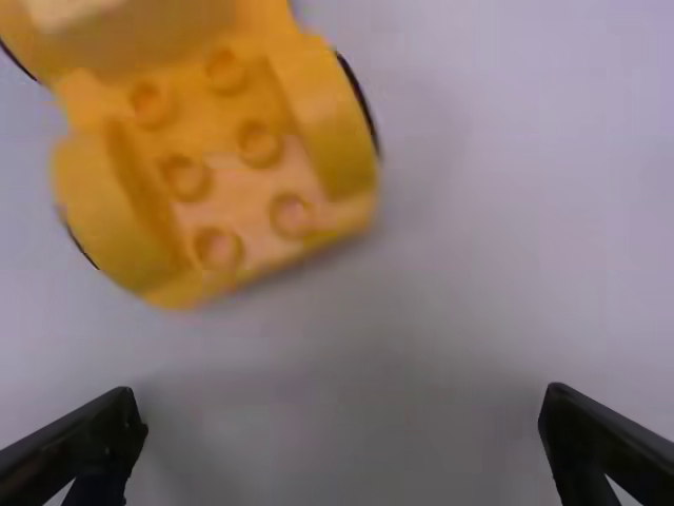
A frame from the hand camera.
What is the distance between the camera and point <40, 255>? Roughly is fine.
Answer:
101 millimetres
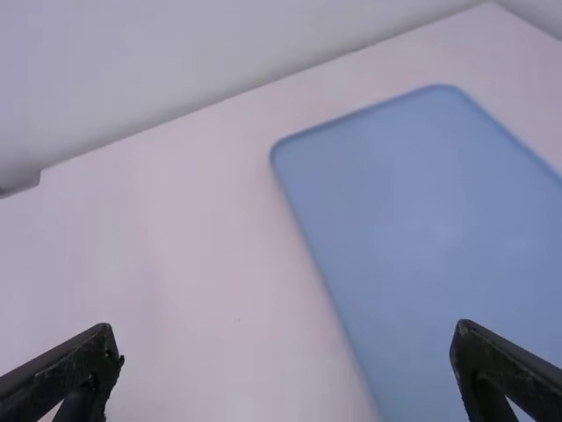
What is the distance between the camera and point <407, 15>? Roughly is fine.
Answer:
549 millimetres
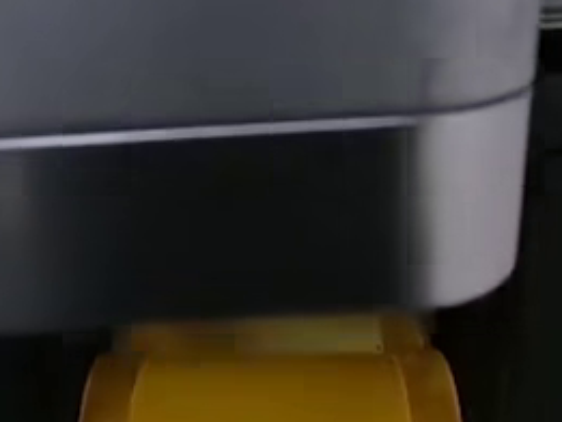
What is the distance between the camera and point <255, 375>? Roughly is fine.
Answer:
97 millimetres
